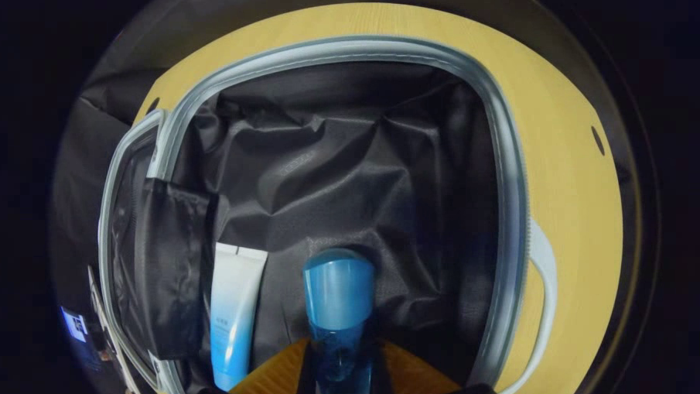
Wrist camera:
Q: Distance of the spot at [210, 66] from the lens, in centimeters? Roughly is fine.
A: 25 cm
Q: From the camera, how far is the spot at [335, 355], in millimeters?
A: 105 mm
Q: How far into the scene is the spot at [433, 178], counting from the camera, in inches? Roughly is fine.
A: 6 in
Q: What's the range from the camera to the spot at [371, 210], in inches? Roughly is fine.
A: 7 in
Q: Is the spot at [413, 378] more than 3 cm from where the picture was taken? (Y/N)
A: Y
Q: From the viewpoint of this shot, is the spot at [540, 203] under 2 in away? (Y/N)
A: N
